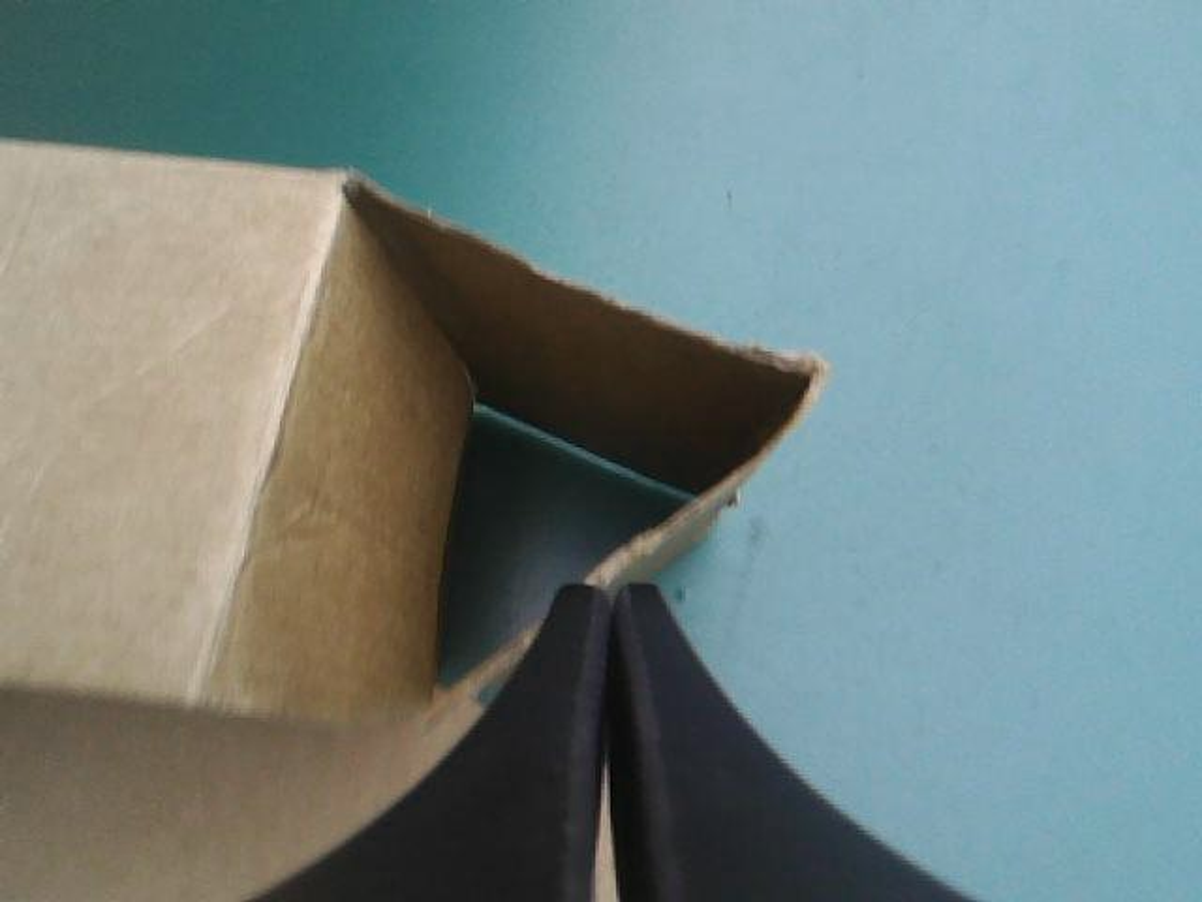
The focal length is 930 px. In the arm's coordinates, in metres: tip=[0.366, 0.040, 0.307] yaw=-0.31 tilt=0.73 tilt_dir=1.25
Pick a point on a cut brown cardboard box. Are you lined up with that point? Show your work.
Cut brown cardboard box: pixel (248, 352)
Where the gripper would land, going straight down: (587, 724)
Error right in the image ≈ -0.065 m
Error up in the image ≈ 0.056 m
Image right, in the arm's axes = (cos(yaw), sin(yaw)) = (cos(-0.31), sin(-0.31)) = (0.952, -0.305)
Image up, in the arm's axes = (-sin(yaw), cos(yaw)) = (0.305, 0.952)
Move = error right × image right + error up × image up = -0.065 × (0.952, -0.305) + 0.056 × (0.305, 0.952) = (-0.045, 0.073) m
Goal = tip + move = (0.366, 0.040) + (-0.045, 0.073) = (0.321, 0.113) m
Distance to move = √((-0.045)² + 0.073²) = 0.086 m
Lined up (within 0.02 m)? 0.086 ≥ 0.02, so no
